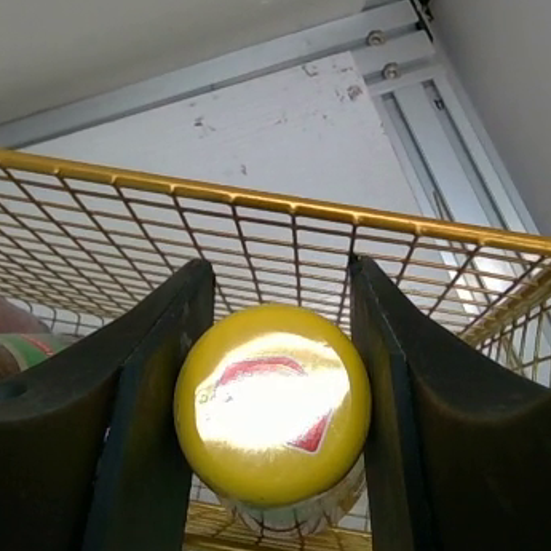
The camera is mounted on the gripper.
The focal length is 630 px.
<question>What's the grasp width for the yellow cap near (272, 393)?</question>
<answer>3.1 centimetres</answer>
